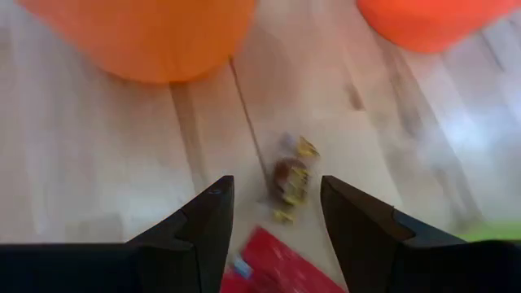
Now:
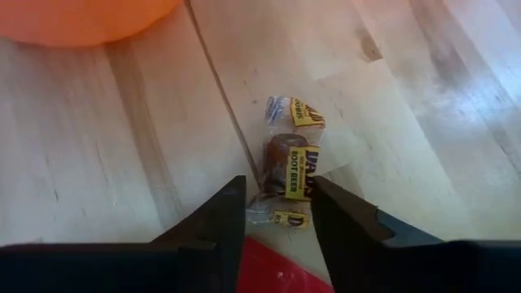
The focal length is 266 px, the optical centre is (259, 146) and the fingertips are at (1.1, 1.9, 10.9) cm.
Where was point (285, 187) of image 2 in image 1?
[286, 194]
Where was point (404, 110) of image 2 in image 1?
[376, 149]
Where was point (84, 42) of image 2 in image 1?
[155, 79]
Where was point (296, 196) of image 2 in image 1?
[293, 202]
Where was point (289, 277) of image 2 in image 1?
[287, 258]
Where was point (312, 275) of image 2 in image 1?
[304, 259]
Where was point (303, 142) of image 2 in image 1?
[302, 165]
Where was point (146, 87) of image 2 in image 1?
[196, 116]
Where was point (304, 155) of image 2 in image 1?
[301, 174]
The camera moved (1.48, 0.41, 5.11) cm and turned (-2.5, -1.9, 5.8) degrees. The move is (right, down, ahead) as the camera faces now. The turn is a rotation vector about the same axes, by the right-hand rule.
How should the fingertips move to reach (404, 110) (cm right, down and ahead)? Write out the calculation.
In image 1: (376, 149)
Lens distortion: small
Corrected for the turn = (376, 149) rotated by (2.5, 1.9, -5.8) degrees = (386, 125)
Disparity in x = 386 - 404 = -18 px
Pixels from centre = 386 - 259 = 127 px
Depth = (focal length × move right - pixels from centre × move ahead) / disparity = (266 × 1.48 - 127 × 5.11) / (-18) = (393.68 - 648.97) / (-18) = -255.29 / (-18) = 14.2 cm
Right of the camera = (x - centre x) × depth / focal length = (404 - 259) × 14.2 / 266 = 7.7 cm
Down from the camera = (y - centre y) × depth / focal length = (110 - 146) × 14.2 / 266 = -1.9 cm
Offset = (right, down, depth) - fingertips = (7.7, -1.9, 14.2) - (1.1, 1.9, 10.9) = (6.6, -3.8, 3.3) cm
Between the fingers? no
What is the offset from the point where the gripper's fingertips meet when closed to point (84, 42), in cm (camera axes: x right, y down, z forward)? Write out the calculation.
In image 1: (155, 79)
Lens distortion: small
Corrected for the turn = (155, 79) rotated by (2.5, 1.9, -5.8) degrees = (157, 78)
Disparity in x = 157 - 84 = 73 px
Pixels from centre = 157 - 259 = -102 px
Depth = (focal length × move right - pixels from centre × move ahead) / disparity = (266 × 1.48 - (-102) × 5.11) / 73 = (393.68 - (-521.22)) / 73 = 914.9 / 73 = 12.5 cm
Right of the camera ≈ -8.4 cm
Down from the camera ≈ -4.9 cm
Offset = (right, down, depth) - fingertips = (-8.4, -4.9, 12.5) - (1.1, 1.9, 10.9) = (-9.5, -6.8, 1.6) cm
Between the fingers? no
